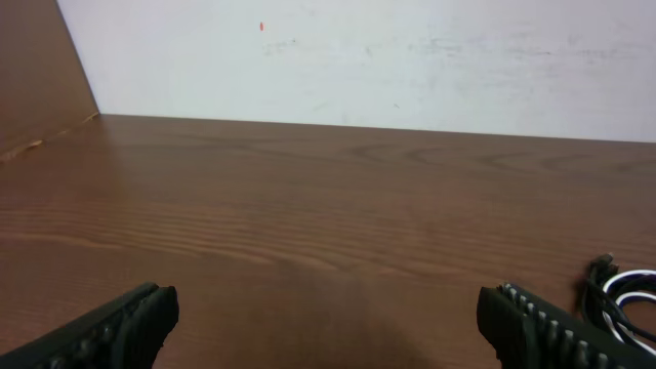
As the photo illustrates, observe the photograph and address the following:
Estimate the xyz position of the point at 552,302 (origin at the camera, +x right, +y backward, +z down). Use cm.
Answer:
(19.5, -28.9, 10.3)

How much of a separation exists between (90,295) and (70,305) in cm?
1.6

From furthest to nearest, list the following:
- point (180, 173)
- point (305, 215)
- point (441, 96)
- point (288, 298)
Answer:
1. point (441, 96)
2. point (180, 173)
3. point (305, 215)
4. point (288, 298)

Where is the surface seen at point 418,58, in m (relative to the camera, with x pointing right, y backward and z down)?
(0.144, -0.540, -0.206)

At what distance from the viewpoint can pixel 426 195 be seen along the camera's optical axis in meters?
0.43

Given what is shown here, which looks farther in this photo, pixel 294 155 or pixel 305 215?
pixel 294 155

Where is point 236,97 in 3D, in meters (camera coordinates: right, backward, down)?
(-0.174, -0.614, -0.161)

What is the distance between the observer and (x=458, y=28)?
20.07 inches

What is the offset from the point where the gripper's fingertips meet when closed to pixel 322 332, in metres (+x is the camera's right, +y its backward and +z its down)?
(-0.006, -0.170, 0.084)

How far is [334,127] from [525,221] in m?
0.35

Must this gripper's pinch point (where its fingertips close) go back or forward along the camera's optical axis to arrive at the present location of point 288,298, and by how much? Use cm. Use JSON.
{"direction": "forward", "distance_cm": 19.8}

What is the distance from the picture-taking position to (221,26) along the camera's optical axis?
21.73 inches

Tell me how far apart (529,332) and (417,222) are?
1.015 ft

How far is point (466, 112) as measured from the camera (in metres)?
0.58

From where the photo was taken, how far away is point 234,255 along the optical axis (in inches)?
13.24

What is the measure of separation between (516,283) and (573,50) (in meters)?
0.41

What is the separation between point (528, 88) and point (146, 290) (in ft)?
2.04

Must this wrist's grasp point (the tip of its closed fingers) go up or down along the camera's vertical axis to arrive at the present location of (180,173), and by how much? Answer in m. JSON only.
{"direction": "up", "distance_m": 0.050}

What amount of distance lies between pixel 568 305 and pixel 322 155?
355 millimetres

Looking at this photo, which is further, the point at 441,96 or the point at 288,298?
the point at 441,96

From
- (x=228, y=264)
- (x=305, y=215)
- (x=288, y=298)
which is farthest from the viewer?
(x=305, y=215)

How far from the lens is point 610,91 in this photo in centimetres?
53.2

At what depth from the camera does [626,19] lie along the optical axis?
0.48 metres

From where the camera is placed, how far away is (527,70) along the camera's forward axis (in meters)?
0.53

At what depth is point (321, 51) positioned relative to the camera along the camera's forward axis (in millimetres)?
553

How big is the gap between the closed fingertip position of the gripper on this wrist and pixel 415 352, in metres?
0.19

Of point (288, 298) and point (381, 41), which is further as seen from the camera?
point (381, 41)
